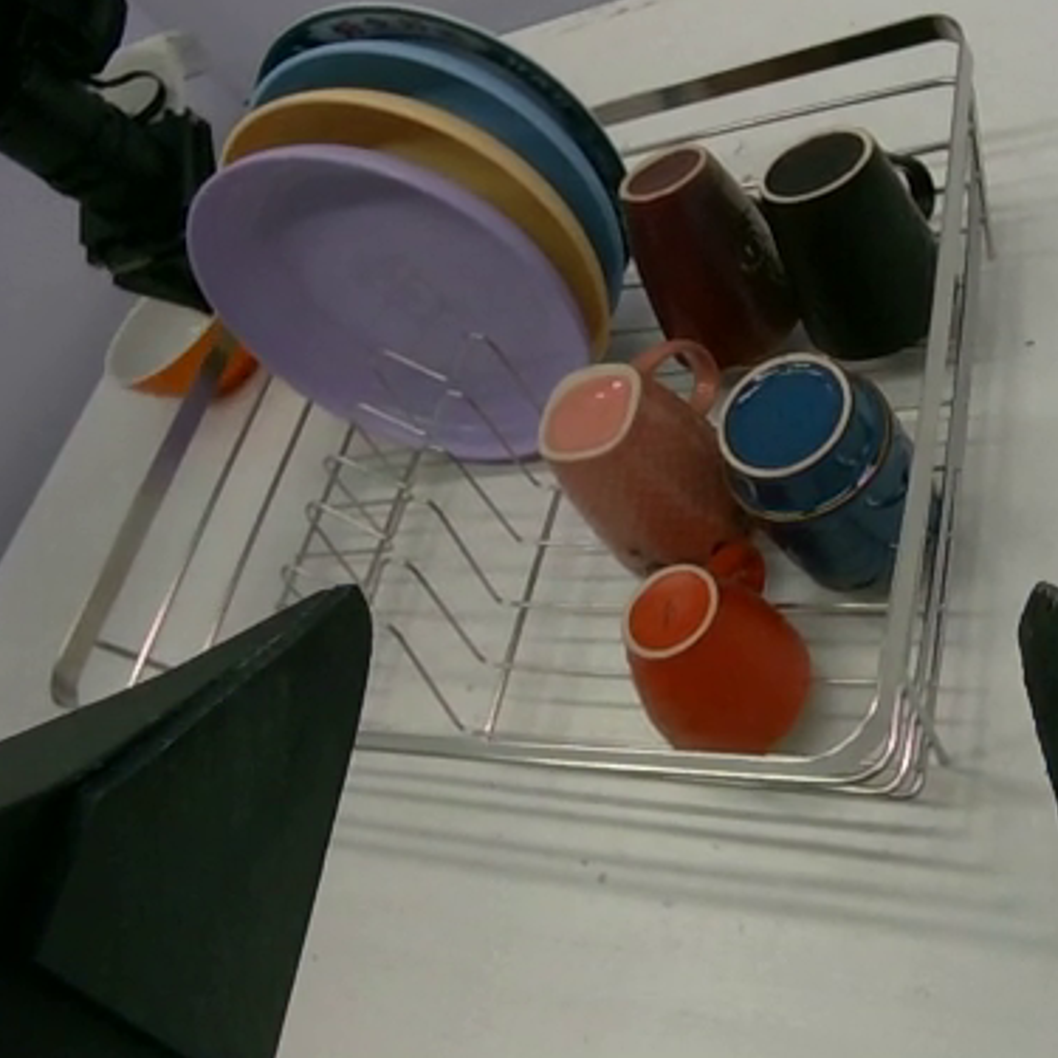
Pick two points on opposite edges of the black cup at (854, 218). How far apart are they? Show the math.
Physical size ≈ 9.3 cm
Opposite edges: (824, 133), (901, 348)
Apparent size = √((901 - 824)² + (348 - 133)²) = 228 px
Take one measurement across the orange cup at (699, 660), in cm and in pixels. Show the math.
Physical size ≈ 6.8 cm
Opposite edges: (627, 660), (808, 660)
Apparent size = 808 - 627 = 181 px
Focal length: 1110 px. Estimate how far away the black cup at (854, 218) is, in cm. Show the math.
Depth = focal length × physical size / apparent size = 1110 × 9.3 / 228 = 45.3 cm
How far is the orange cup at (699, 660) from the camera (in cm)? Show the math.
Depth = focal length × physical size / apparent size = 1110 × 6.8 / 181 = 41.7 cm
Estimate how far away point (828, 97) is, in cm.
62.2
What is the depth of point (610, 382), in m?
0.416
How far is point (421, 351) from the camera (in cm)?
53.8
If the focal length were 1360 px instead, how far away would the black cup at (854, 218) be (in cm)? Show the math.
Depth = focal length × physical size / apparent size = 1360 × 9.3 / 228 = 55.5 cm
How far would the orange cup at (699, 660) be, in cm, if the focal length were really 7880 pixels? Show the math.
Depth = focal length × physical size / apparent size = 7880 × 6.8 / 181 = 296.0 cm
